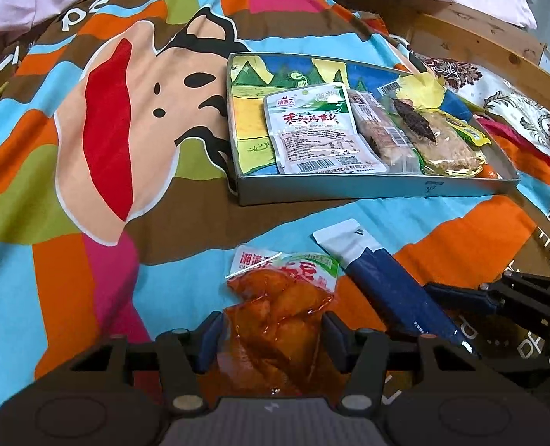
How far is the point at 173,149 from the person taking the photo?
0.801ft

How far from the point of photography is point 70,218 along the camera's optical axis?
172mm

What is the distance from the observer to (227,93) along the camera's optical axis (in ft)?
0.954

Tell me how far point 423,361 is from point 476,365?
18 millimetres

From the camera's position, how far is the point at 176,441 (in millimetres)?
42

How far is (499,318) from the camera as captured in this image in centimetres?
16.3

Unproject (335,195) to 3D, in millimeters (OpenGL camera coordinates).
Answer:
(53, 24, -246)

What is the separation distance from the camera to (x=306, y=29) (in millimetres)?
412

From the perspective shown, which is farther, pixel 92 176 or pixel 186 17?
pixel 186 17

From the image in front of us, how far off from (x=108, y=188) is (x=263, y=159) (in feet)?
0.474

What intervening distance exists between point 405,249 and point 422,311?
0.067m

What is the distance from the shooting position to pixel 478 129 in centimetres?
33.6

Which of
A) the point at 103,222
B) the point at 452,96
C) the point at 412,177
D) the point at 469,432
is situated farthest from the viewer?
the point at 452,96

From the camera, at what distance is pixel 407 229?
0.238 meters

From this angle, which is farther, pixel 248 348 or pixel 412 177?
pixel 412 177

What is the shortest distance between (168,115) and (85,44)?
0.175 m

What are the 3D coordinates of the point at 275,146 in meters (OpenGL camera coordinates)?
(0.000, 0.077, -0.281)

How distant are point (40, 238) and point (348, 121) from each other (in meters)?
0.312

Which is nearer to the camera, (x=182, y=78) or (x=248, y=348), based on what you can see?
(x=248, y=348)

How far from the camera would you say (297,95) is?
0.310 metres

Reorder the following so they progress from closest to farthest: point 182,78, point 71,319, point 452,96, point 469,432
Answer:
1. point 469,432
2. point 71,319
3. point 182,78
4. point 452,96

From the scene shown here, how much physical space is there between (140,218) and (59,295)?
0.234ft

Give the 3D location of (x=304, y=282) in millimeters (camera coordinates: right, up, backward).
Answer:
(17, -33, -159)
